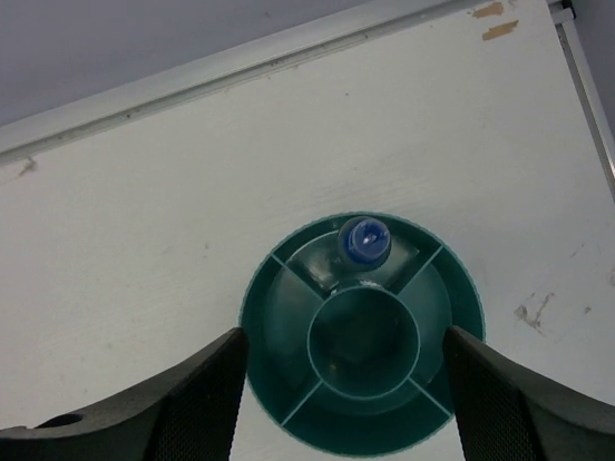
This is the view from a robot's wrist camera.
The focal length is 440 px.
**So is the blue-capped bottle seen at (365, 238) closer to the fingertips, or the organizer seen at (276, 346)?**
The blue-capped bottle.

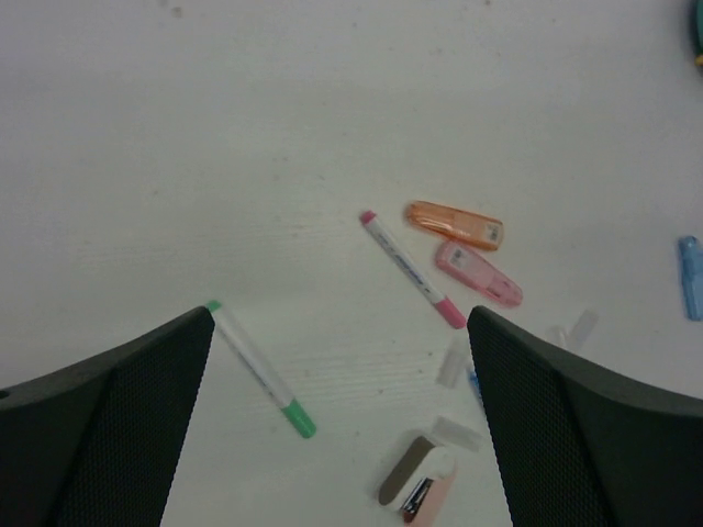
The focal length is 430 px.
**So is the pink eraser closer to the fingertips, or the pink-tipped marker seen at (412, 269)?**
The pink-tipped marker.

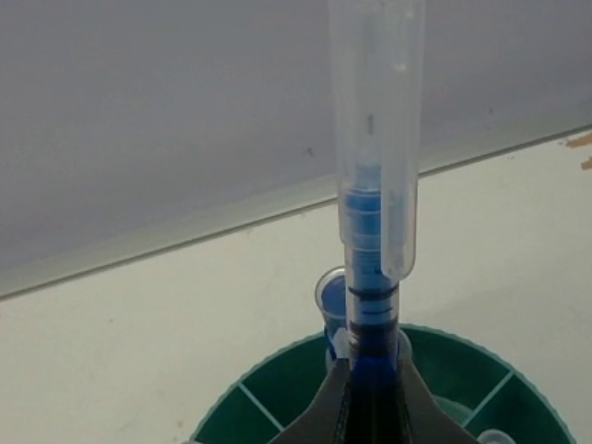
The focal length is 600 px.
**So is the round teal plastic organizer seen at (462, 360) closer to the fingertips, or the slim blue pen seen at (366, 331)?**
The slim blue pen.

